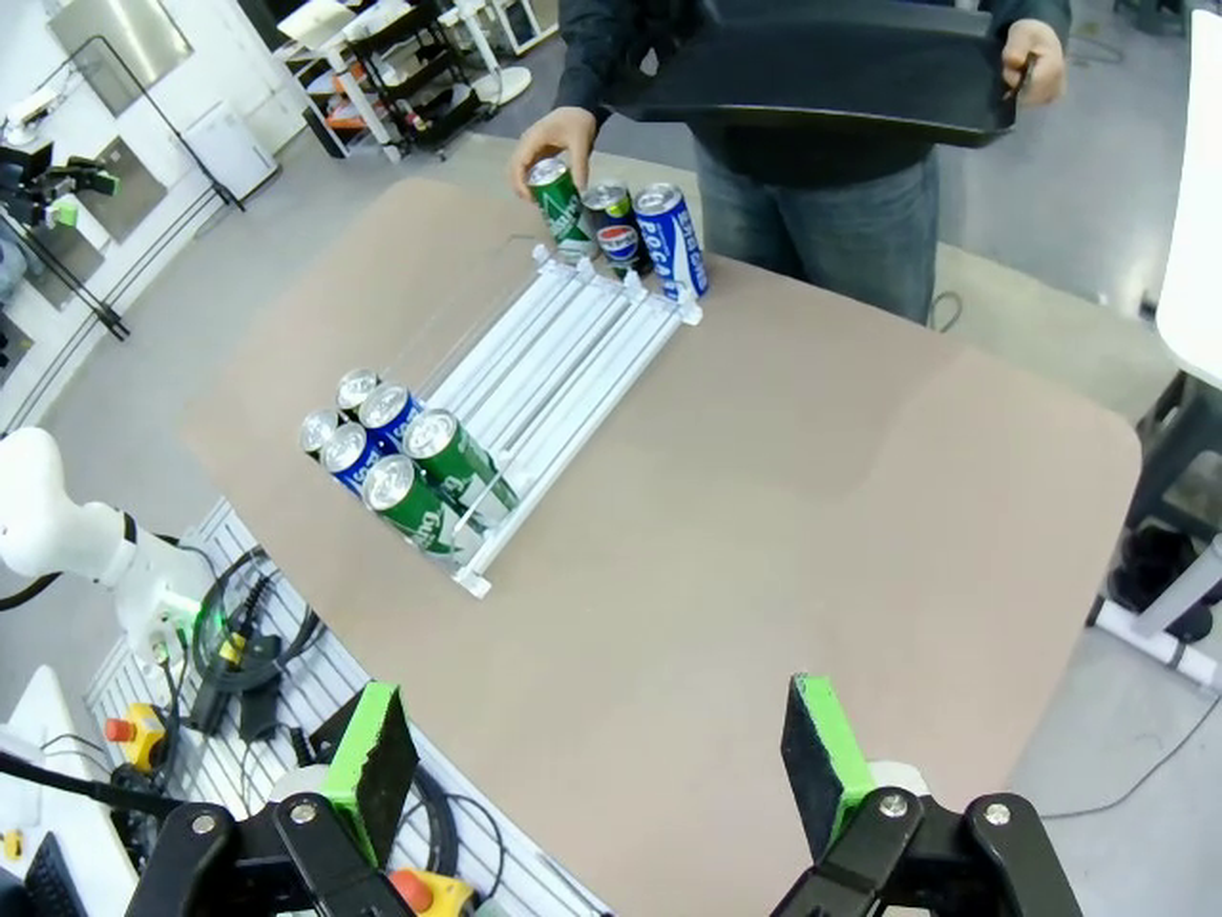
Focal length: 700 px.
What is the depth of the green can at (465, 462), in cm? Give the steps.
Real span ≈ 5.1 cm
Edge pixels: (439, 486), (482, 448)
Span in the image = √((482 - 439)² + (486 - 448)²) = 57 px
Distance = focal length × real span / span in the image = 700 × 5.1 / 57 = 62.6 cm
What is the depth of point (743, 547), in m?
0.59
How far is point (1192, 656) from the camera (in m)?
1.05
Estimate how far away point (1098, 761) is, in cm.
106.3
